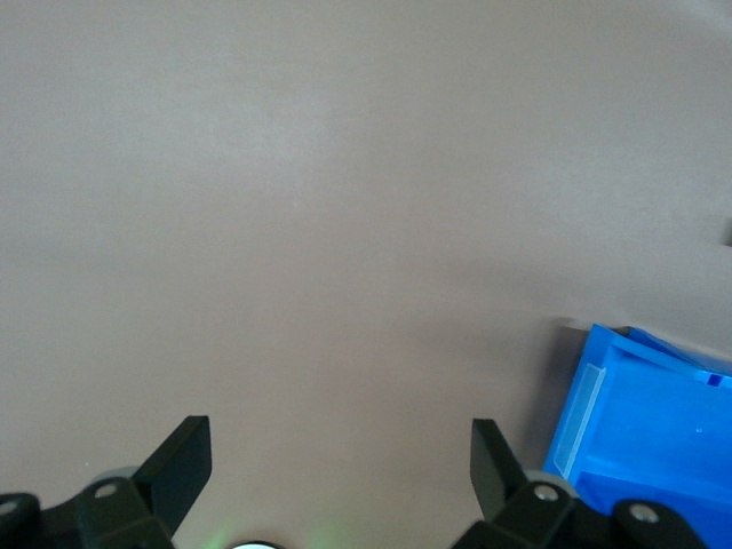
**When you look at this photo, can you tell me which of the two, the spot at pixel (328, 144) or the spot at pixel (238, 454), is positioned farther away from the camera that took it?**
The spot at pixel (238, 454) is the more distant one.

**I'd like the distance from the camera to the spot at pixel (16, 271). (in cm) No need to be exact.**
I'd estimate 62 centimeters.

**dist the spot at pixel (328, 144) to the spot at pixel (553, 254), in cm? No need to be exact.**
Best guess: 32 centimeters.

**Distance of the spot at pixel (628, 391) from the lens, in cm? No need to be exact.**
60 centimeters or so.

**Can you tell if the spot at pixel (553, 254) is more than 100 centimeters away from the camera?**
no

